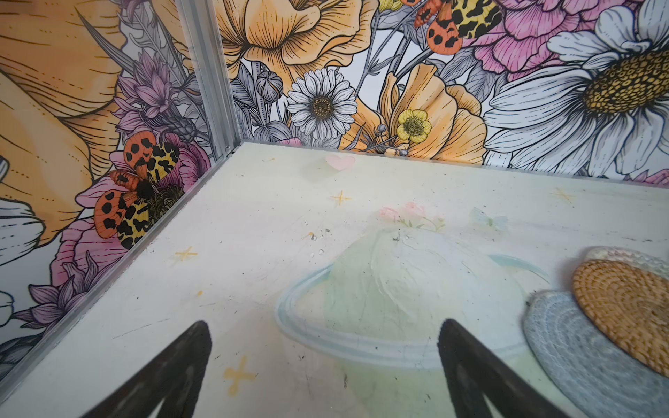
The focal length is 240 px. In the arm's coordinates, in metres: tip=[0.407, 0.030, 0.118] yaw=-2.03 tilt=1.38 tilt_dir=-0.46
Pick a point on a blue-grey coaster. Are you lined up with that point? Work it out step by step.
Blue-grey coaster: at (598, 372)
Going straight down, the gripper lands at: (321, 415)
Gap right in the image ≈ 0.209 m
Gap up in the image ≈ 0.023 m
Image right, in the arm's axes = (cos(yaw), sin(yaw)) = (cos(-2.03), sin(-2.03)) = (-0.443, -0.896)
Image up, in the arm's axes = (-sin(yaw), cos(yaw)) = (0.896, -0.443)
Move = gap right × image right + gap up × image up = 0.209 × (-0.443, -0.896) + 0.023 × (0.896, -0.443) = (-0.072, -0.197) m
Goal = tip + move = (0.407, 0.030) + (-0.072, -0.197) = (0.335, -0.167) m
Distance to move = √((-0.072)² + (-0.197)²) = 0.210 m
Lined up (within 0.02 m)? 0.210 ≥ 0.02, so no
